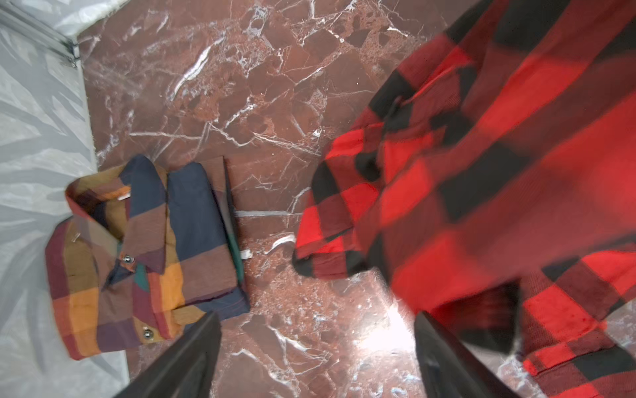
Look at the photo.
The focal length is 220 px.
> Turning the photo 90 degrees so its left edge becomes the bottom, would the collar be above or below the gripper?
a) above b) below
b) below
> Would an arrow drawn from the gripper pointing away from the collar aim to the right or left?
a) right b) left
a) right
> If the hand sits mid-frame, which side of it, right or left, has less room to spare because of the plaid shirt @ (144, 266)?
a) right b) left
b) left
